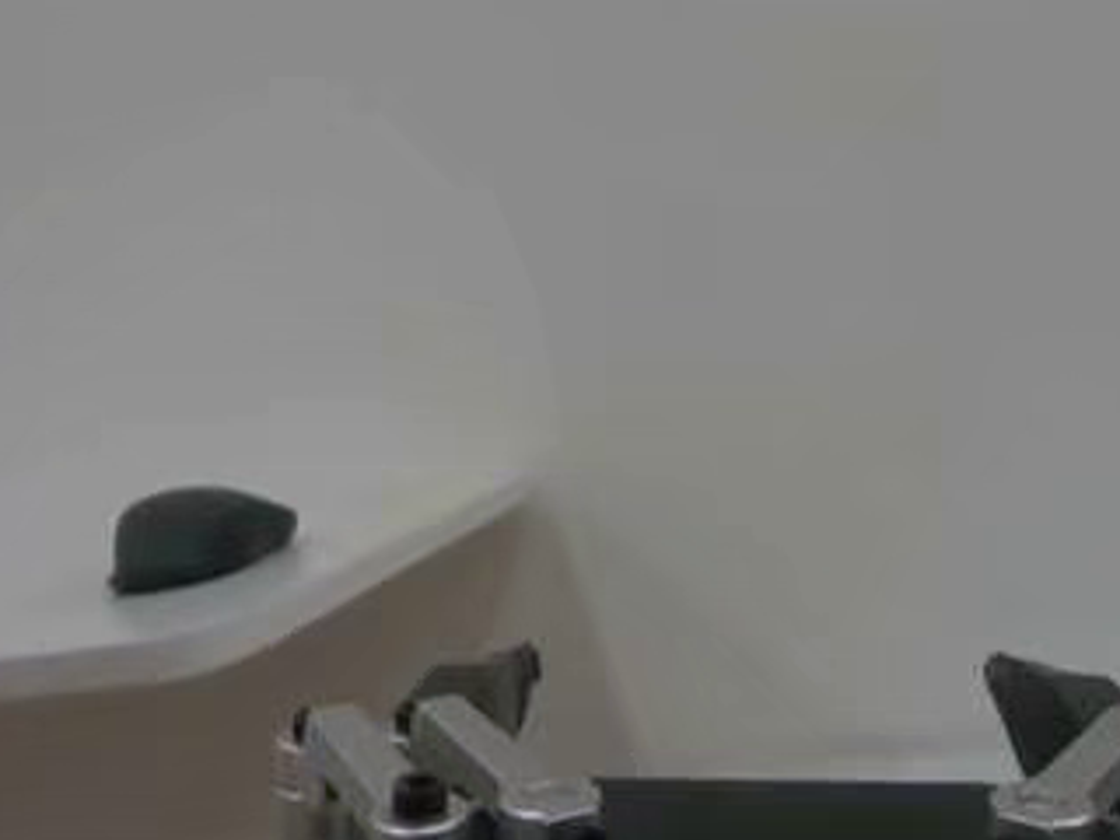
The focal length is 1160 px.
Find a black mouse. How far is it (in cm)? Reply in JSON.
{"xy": [194, 533], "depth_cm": 52.7}
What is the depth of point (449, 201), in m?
0.714
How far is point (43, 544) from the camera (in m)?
0.788
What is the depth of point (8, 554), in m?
0.792
